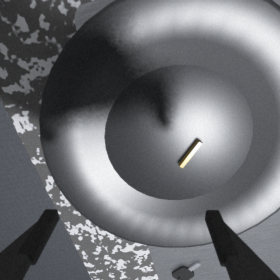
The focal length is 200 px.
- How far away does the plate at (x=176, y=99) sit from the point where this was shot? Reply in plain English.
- The depth at the plate at (x=176, y=99) is 18.7 cm.
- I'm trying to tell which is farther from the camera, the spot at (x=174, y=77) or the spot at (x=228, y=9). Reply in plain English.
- Between the spot at (x=174, y=77) and the spot at (x=228, y=9), the object deeper in the scene is the spot at (x=174, y=77).
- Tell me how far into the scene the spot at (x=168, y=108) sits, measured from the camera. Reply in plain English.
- From where the picture was taken, the spot at (x=168, y=108) is about 19.1 cm away.
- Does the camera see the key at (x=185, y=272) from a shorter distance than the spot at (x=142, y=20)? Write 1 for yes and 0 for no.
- 0
